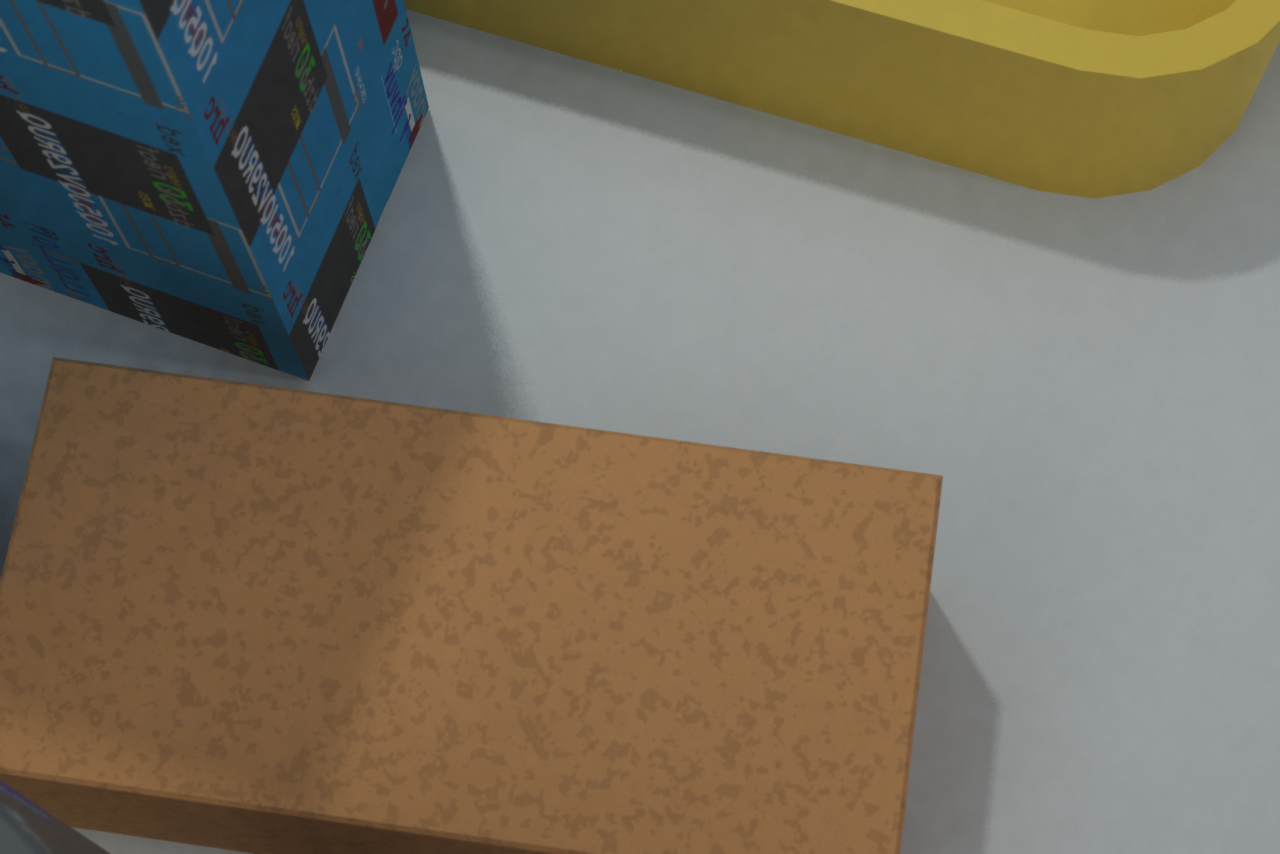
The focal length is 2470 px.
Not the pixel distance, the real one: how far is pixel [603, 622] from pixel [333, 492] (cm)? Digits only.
4.8
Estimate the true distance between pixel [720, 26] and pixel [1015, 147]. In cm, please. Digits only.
5.9
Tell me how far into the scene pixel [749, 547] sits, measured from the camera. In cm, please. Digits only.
38.9
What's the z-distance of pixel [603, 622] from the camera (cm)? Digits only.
38.6
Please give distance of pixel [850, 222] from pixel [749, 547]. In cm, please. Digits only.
9.8
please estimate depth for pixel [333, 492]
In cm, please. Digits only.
39.3
